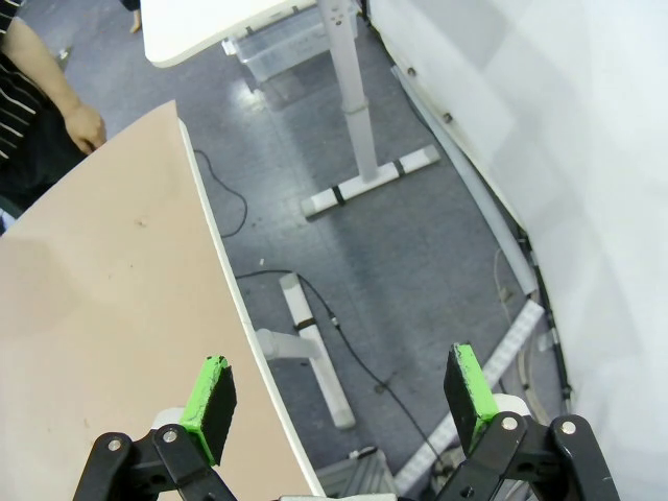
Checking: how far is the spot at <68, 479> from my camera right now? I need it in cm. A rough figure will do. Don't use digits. thirty centimetres
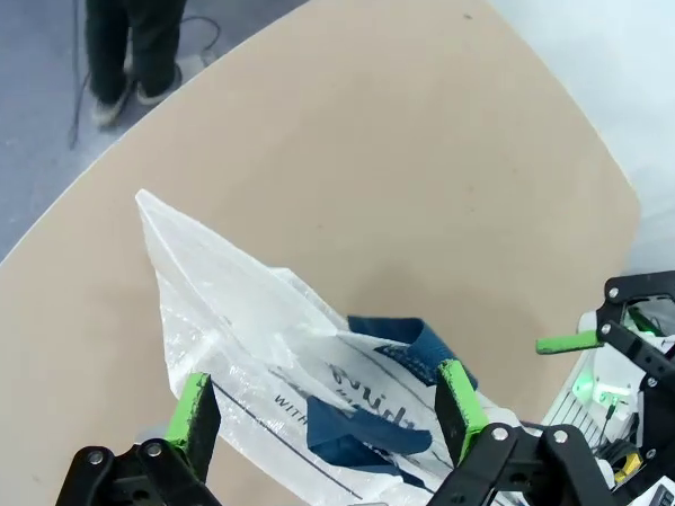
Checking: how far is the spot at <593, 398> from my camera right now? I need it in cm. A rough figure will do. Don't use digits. sixty-eight centimetres
